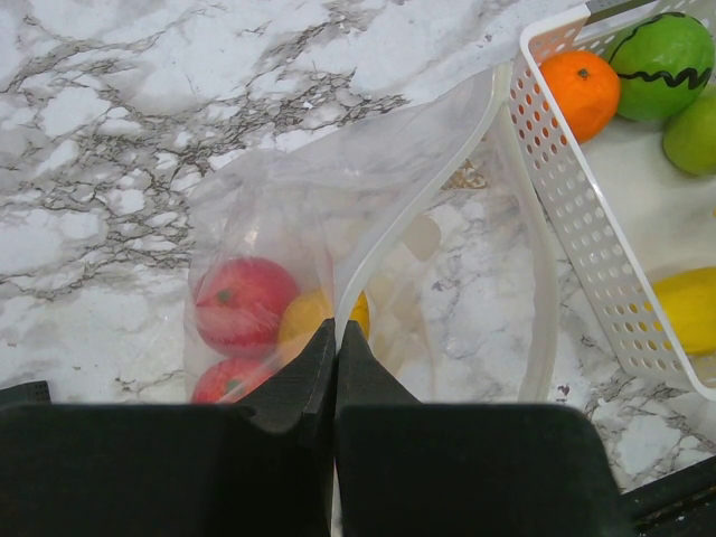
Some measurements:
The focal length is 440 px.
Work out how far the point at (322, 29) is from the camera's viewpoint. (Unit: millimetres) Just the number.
402
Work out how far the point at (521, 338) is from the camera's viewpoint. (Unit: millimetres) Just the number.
368
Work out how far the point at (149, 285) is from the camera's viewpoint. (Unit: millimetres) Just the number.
354
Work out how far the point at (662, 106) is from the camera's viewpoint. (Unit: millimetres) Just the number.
349
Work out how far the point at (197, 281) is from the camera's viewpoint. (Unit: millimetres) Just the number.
354
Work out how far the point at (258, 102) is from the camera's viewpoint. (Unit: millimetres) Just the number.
386
